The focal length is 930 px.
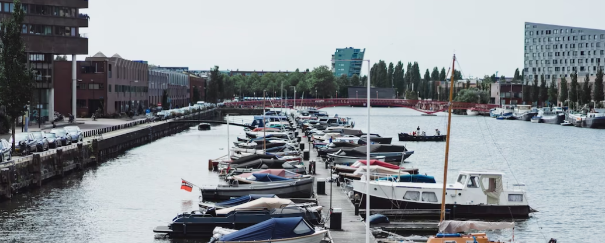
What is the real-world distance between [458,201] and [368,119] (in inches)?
901

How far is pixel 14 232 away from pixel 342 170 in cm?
3037

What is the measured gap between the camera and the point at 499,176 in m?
56.8

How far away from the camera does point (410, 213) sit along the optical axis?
56.5 metres

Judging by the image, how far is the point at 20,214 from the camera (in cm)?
5776

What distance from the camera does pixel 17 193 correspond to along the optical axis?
6656cm

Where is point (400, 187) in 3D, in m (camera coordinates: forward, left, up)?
(57.71, -6.10, -4.11)

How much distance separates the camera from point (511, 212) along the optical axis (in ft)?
188

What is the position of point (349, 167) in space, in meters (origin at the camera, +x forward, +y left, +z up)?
(73.99, -3.79, -3.67)

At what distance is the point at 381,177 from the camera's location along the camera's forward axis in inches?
2610

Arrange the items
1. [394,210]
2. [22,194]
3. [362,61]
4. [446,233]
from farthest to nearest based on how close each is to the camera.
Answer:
[22,194] > [394,210] > [446,233] > [362,61]

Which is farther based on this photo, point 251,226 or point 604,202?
point 604,202

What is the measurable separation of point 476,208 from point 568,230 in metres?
5.73

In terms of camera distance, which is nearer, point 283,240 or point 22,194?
point 283,240

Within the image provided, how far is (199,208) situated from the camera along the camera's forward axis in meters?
58.9

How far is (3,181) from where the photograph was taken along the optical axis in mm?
63510

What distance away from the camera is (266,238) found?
43528mm

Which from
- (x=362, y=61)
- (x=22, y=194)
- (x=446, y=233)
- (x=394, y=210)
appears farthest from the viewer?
(x=22, y=194)

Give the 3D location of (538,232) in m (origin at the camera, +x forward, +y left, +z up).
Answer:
(54.08, -13.87, -6.52)

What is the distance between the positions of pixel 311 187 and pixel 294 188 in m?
1.36

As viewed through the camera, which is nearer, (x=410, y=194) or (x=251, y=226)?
(x=251, y=226)

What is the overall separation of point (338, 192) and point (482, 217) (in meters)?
11.3

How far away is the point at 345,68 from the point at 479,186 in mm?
20094
